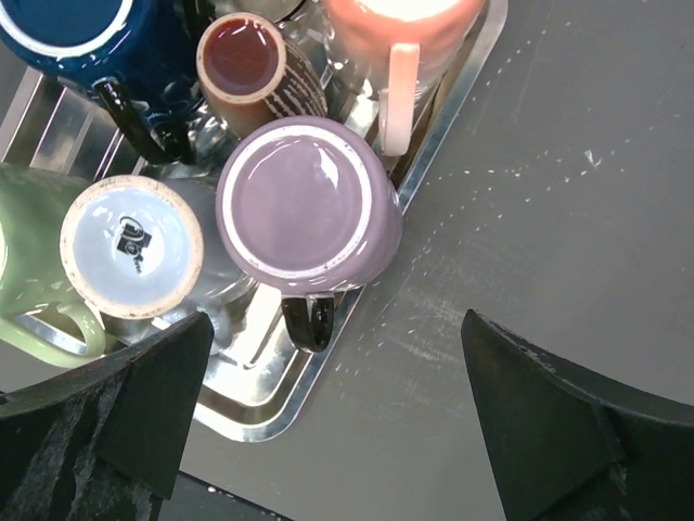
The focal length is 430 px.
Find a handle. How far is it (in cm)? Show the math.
Location: (396, 100)
Endpoints: (391, 156), (402, 43)
Size in pixels = √((402 − 391)² + (156 − 43)²) = 114 px
Physical size ≈ 6.2 cm
Distance from the camera = focal length × physical size ÷ size in pixels = 430 × 6.2 ÷ 114 = 23.4 cm
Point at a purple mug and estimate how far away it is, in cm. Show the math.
Location: (309, 216)
Endpoints: (251, 135), (361, 285)
Size in pixels = √((361 − 251)² + (285 − 135)²) = 186 px
Physical size ≈ 8.9 cm
Distance from the camera = focal length × physical size ÷ size in pixels = 430 × 8.9 ÷ 186 = 20.6 cm
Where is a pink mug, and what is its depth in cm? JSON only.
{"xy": [403, 42], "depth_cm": 19.8}
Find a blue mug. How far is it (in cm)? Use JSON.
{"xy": [124, 53], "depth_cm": 20.2}
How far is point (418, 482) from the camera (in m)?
0.295
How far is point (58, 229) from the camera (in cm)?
22.4
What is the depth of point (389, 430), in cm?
29.3
